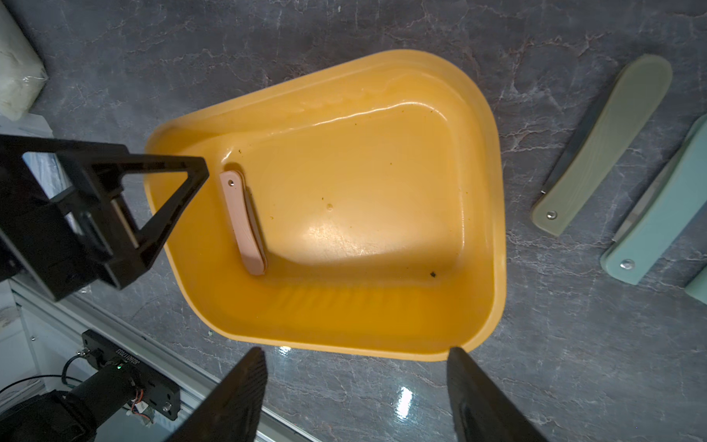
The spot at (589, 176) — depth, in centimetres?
16.3 centimetres
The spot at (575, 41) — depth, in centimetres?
14.7 centimetres
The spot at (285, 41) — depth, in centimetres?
19.9 centimetres
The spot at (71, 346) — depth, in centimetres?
49.1 centimetres
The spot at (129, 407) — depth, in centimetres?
43.1 centimetres
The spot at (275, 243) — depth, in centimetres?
25.5 centimetres
